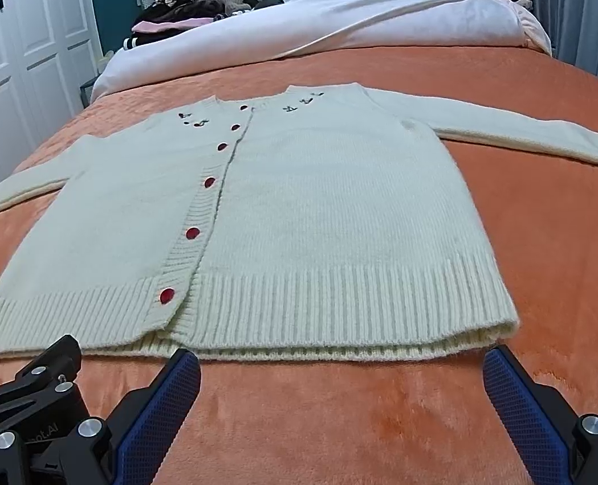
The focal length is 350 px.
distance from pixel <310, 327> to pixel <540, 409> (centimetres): 15.0
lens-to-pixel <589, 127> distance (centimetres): 44.6
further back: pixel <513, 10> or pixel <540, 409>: pixel <513, 10>
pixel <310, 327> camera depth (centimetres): 20.4
